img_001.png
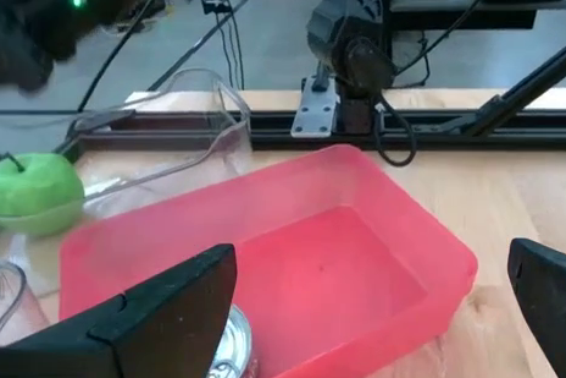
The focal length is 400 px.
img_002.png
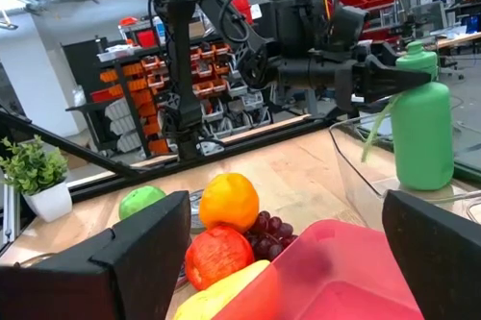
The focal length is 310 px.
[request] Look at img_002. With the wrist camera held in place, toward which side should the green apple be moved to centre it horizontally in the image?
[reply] right
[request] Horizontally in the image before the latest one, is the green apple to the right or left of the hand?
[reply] left
